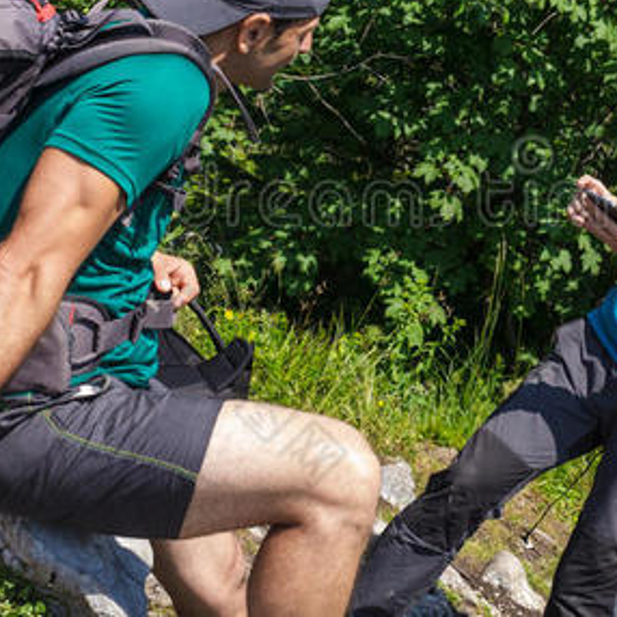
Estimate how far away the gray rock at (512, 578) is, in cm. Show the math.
Endpoints: (486, 564), (543, 607)
Physical span ≈ 25.7 cm
Apparent span = √((543 − 486)² + (607 − 564)²) = 71 px
Focal length ≈ 1070 px
Depth = focal length × physical span / apparent span = 1070 × 25.7 / 71 = 387.3 cm
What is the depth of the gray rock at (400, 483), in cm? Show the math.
Endpoints: (398, 458), (398, 509)
Physical span ≈ 20.6 cm
Apparent span = 509 − 458 = 51 px
Depth = focal length × physical span / apparent span = 1070 × 20.6 / 51 = 432.2 cm
